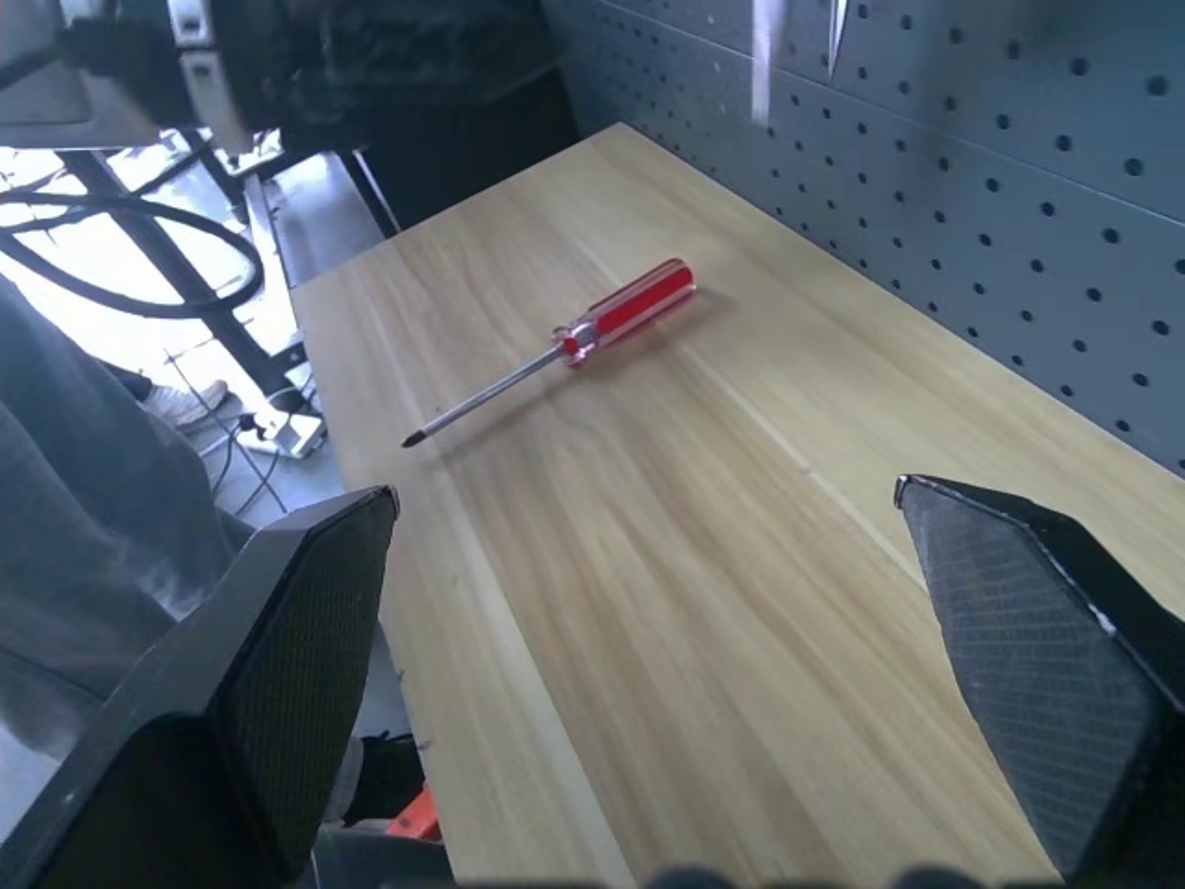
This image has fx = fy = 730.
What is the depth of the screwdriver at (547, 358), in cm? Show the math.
Physical size ≈ 18.2 cm
Edge pixels: (405, 446), (692, 270)
Apparent size = √((692 - 405)² + (446 - 270)²) = 337 px
Depth = focal length · physical size / apparent size = 730 · 18.2 / 337 = 39.4 cm
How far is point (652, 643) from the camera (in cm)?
28.2
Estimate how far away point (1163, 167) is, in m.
0.209
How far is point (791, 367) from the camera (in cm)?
35.1
